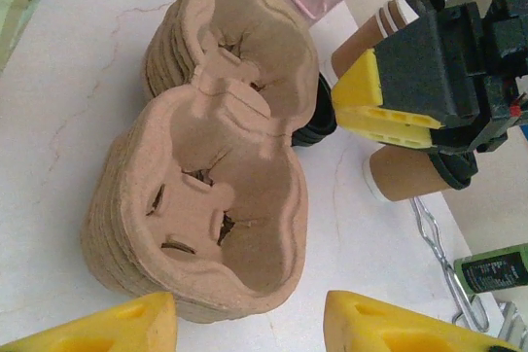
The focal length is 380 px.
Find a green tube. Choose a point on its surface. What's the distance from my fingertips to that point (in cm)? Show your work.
Where the fingertips would meet: at (250, 310), depth ≈ 9.4 cm
Green tube: at (506, 267), depth ≈ 47.3 cm
Ahead = object depth − fingertip depth = 47.3 − 9.4 = 37.9 cm
Right of the fingertips ≈ 32.7 cm
Down from the fingertips ≈ 8.9 cm
Total distance = √(ahead² + right² + down²) = √(37.9² + 32.7² + 8.9²) = 50.8 cm
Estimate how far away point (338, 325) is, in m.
0.08
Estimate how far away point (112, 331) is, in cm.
7.2
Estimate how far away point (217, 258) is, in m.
0.22
